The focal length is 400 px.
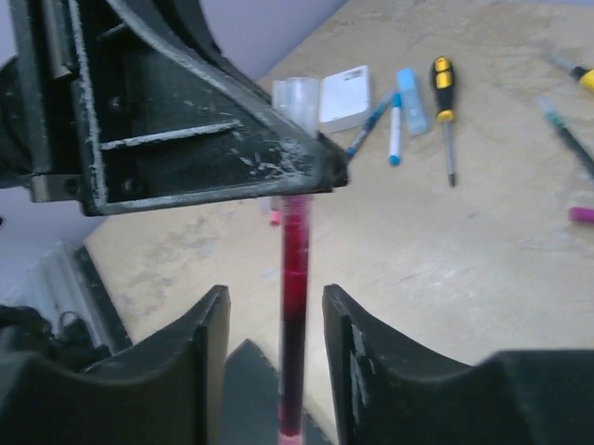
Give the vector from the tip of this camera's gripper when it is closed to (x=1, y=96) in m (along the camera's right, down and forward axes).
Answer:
(-0.118, -0.082, 0.018)

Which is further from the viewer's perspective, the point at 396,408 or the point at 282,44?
the point at 282,44

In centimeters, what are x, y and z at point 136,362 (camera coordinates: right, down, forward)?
(-3.0, 2.6, 7.3)

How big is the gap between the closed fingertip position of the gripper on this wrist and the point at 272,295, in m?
0.312

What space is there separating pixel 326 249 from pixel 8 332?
0.335 m

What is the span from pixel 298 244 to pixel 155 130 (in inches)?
2.59

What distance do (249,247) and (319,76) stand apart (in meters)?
0.324

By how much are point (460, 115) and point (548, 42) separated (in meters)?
0.146

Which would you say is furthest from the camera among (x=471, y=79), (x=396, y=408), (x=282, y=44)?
(x=282, y=44)

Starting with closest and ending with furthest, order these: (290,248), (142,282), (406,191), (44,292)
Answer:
(290,248) → (406,191) → (142,282) → (44,292)

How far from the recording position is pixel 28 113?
14.0 cm

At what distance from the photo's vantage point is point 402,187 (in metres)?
0.468

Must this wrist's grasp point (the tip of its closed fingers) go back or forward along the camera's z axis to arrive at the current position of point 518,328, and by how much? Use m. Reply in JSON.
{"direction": "forward", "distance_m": 0.190}

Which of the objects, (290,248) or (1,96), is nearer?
(290,248)

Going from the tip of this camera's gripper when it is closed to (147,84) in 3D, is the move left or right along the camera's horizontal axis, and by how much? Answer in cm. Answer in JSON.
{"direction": "left", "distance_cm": 4.5}

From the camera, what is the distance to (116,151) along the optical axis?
0.141 meters

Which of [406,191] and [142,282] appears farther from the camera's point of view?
[142,282]

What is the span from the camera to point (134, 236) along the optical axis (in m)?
0.622

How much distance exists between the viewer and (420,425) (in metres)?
0.059

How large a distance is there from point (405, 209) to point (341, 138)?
158 millimetres

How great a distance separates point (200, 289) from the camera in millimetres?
504

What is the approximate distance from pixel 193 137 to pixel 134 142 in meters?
0.023

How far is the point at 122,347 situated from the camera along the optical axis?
501 mm

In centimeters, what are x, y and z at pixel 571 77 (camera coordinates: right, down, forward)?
(30.7, -16.3, 46.1)

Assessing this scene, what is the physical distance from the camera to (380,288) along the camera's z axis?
0.407 metres

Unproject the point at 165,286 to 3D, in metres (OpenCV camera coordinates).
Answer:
(-0.176, 0.085, 0.533)

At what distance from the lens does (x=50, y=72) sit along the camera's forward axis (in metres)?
0.140
